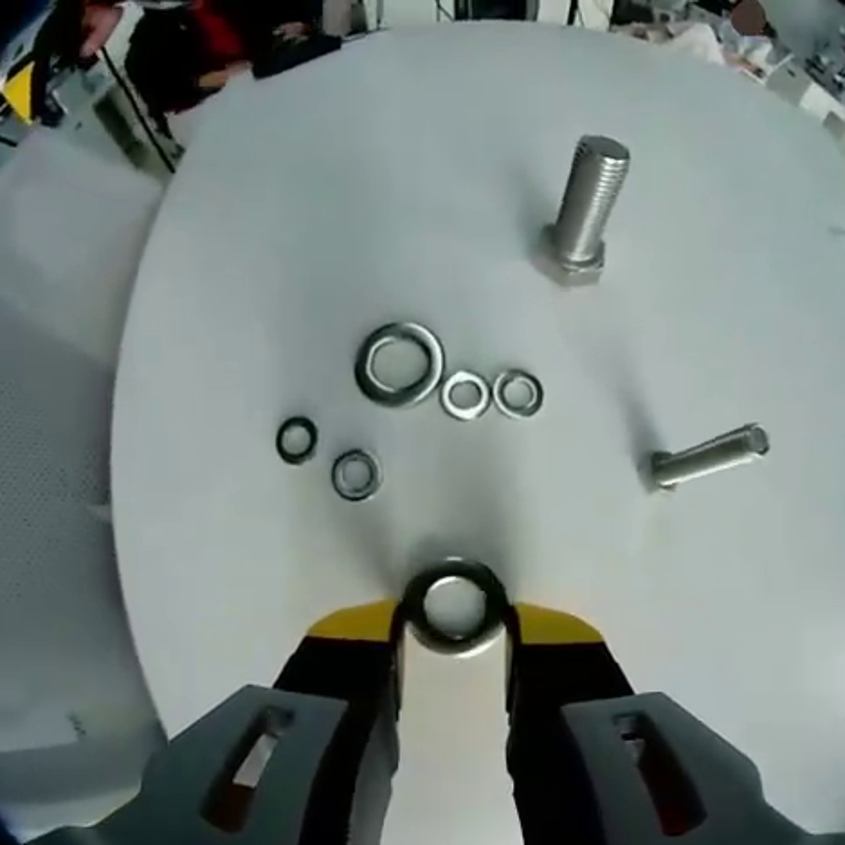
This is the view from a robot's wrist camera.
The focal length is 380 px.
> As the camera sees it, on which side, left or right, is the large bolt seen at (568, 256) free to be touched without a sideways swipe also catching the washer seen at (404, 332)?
Right
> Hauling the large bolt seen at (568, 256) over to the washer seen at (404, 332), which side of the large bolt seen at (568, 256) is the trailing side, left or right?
Right
